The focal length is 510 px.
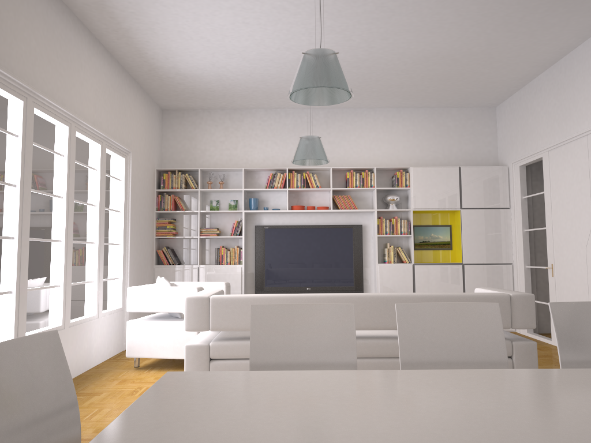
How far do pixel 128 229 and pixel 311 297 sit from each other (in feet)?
11.4

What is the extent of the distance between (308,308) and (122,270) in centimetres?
451

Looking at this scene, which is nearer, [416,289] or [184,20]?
[184,20]

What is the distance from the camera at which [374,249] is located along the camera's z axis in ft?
25.5

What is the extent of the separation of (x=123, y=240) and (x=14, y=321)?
8.23 ft

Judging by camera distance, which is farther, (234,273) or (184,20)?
(234,273)

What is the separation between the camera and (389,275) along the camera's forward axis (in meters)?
7.61

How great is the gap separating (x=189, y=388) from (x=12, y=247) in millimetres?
2927

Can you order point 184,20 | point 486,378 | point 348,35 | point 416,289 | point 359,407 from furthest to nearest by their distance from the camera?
point 416,289 > point 348,35 > point 184,20 > point 486,378 > point 359,407

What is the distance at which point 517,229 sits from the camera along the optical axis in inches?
293

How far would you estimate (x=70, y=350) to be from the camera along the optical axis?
15.8 feet

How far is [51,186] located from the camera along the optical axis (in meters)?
4.56

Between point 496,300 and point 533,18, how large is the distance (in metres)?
3.05

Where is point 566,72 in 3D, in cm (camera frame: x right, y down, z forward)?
(323, -165, 609)

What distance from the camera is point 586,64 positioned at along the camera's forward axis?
18.6ft

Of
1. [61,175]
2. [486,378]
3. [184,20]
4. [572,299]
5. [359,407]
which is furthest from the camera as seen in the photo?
[572,299]

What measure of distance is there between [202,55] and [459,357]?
483cm

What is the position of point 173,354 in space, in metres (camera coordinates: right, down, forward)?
(-1.22, 1.44, 5.11)

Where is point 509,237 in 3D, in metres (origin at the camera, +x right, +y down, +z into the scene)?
(3.20, 0.41, 7.66)

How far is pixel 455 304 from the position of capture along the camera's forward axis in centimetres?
237

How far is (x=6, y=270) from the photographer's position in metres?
3.85

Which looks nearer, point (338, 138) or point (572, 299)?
point (572, 299)

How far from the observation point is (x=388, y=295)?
3.82 m
